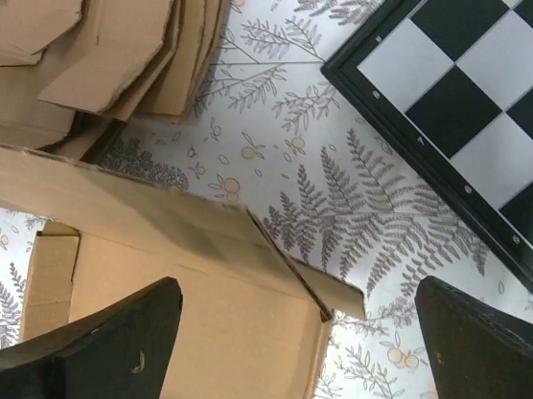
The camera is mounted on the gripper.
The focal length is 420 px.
The plain brown cardboard paper box at x=219, y=392 appears at a camera distance of 29 cm.
Relative to the jaws, the side-to-side position of the plain brown cardboard paper box at x=219, y=392 is 6 cm to the left.
